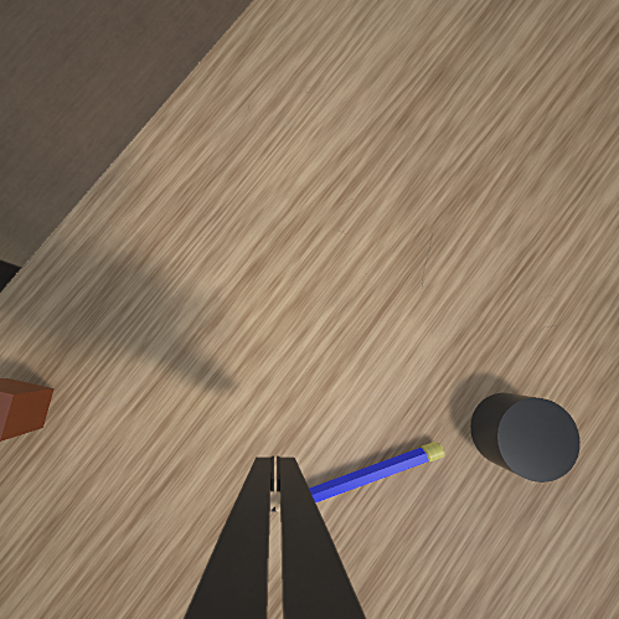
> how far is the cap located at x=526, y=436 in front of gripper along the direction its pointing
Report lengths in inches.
Roughly 1.0 inches.
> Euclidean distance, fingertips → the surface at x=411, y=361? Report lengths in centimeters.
It measures 10.0 centimeters.
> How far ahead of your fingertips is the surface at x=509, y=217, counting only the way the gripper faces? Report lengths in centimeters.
Around 6.4 centimeters forward.
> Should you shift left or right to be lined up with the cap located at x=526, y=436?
Pretty sure it's right.
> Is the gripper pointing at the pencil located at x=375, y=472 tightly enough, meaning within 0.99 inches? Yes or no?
no
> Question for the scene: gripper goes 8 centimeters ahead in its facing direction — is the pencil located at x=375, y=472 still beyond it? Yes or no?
no
